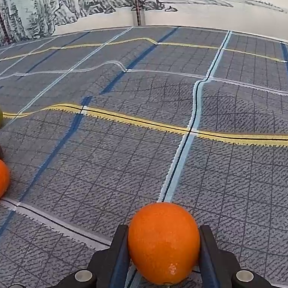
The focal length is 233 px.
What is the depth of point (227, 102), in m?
0.186
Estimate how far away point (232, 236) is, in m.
0.128
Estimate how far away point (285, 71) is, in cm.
26.4
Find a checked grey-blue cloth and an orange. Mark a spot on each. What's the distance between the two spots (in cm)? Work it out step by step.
Checked grey-blue cloth: at (256, 179), depth ≈ 15.4 cm
Orange: at (163, 242), depth ≈ 9.7 cm
Gap in the image plane ≈ 7.0 cm
Depth gap = 15.4 - 9.7 = 5.7 cm
Straight-line distance = sqrt(gap in the image plane^2 + depth gap^2) = sqrt(7.0^2 + 5.7^2) = 9.0 cm
